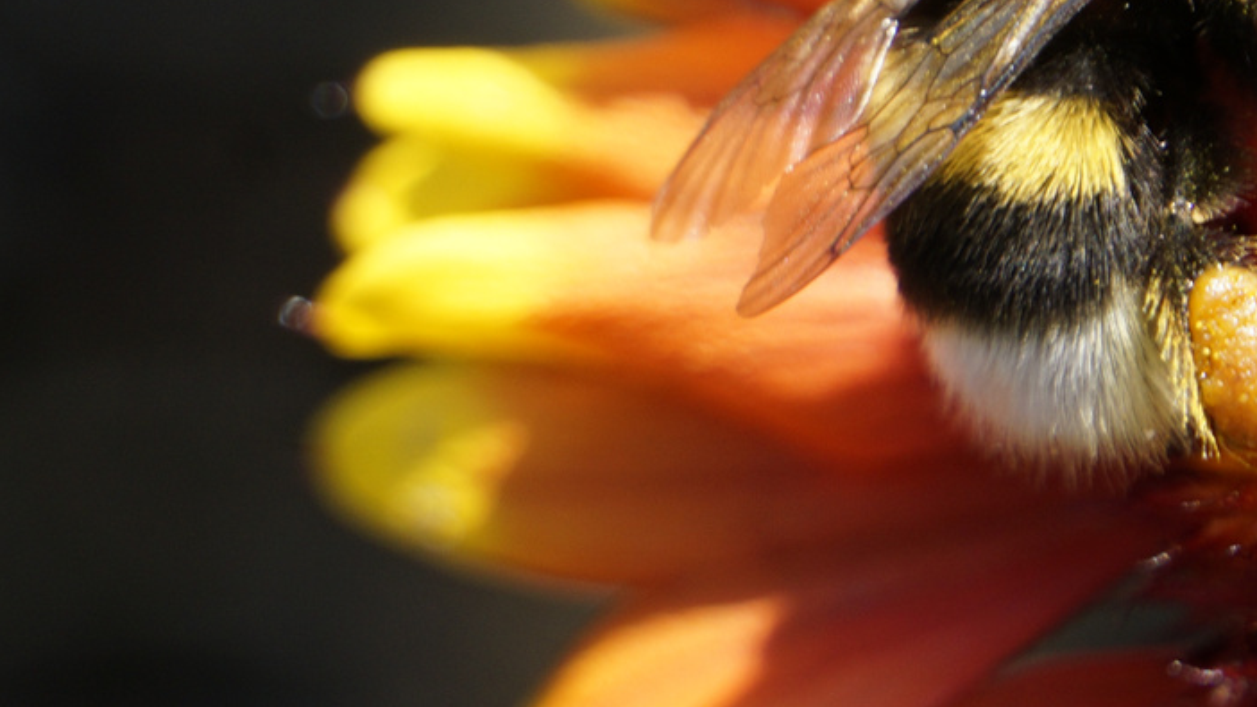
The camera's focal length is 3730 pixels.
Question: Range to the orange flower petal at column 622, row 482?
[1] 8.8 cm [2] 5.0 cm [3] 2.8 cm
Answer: 1

